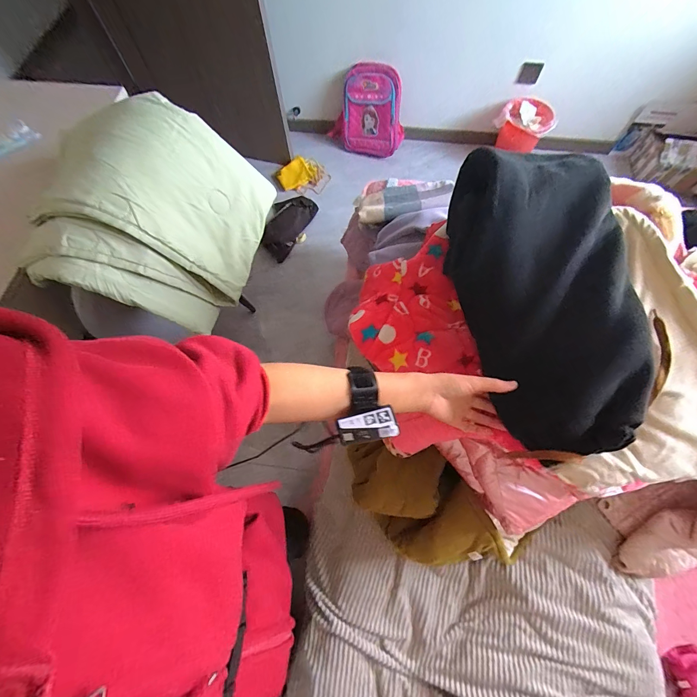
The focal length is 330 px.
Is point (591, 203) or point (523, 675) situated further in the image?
point (523, 675)

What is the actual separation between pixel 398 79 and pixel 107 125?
148.3cm

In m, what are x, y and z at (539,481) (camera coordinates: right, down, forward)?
(0.305, 0.213, 0.525)

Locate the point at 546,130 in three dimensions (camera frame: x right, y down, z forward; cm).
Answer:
(93.8, -103.4, 156.0)

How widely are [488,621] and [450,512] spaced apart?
28.8 cm

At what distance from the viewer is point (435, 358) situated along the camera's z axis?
1.820 feet

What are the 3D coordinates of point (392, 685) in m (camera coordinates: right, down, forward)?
(0.088, 0.679, 0.663)

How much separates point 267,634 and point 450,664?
499mm

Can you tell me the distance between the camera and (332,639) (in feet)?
2.238

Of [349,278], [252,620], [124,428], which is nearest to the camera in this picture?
[124,428]

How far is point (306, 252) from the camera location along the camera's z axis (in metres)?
1.597

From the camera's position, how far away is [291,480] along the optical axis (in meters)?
1.247

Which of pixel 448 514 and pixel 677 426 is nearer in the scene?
pixel 677 426

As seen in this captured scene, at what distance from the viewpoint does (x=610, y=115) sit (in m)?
1.640

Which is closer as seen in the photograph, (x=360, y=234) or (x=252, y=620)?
(x=252, y=620)

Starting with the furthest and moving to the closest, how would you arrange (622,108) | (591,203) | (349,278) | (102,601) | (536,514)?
(622,108)
(349,278)
(536,514)
(591,203)
(102,601)

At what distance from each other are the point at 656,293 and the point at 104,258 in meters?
0.826

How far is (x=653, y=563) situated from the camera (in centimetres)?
67.1

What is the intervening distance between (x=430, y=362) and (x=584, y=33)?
1866mm

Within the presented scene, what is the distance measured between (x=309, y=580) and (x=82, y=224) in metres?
0.832

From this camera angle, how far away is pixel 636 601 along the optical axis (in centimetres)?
68.5

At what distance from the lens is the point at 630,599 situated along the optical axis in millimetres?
682

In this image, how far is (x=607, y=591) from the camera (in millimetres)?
671
